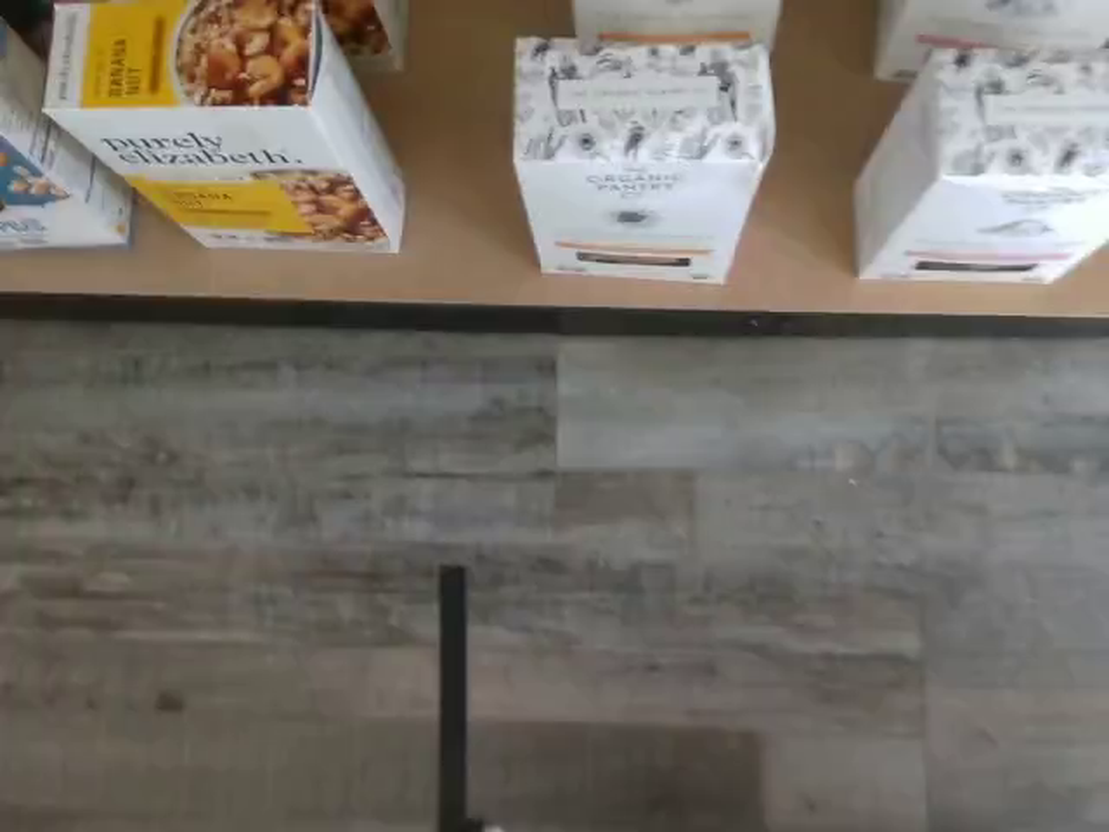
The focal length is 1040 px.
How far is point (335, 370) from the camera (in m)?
0.757
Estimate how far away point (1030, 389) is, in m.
0.729
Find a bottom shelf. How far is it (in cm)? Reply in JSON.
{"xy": [454, 208], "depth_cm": 69.3}
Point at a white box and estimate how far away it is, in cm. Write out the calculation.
Pixel: (642, 160)
Edges: (515, 157), (764, 165)
Size in the image = √((764 - 515)² + (165 - 157)²) = 249 px
Actual size ≈ 12.0 cm
Depth = focal length × actual size / size in the image = 1040 × 12.0 / 249 = 50.1 cm
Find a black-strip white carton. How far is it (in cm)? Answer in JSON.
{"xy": [986, 165], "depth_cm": 49.5}
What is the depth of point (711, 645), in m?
0.711
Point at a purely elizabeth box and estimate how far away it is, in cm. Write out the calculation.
Pixel: (234, 122)
Edges: (61, 126), (376, 126)
Size in the image = 376 - 61 = 315 px
Actual size ≈ 16.4 cm
Depth = focal length × actual size / size in the image = 1040 × 16.4 / 315 = 54.1 cm
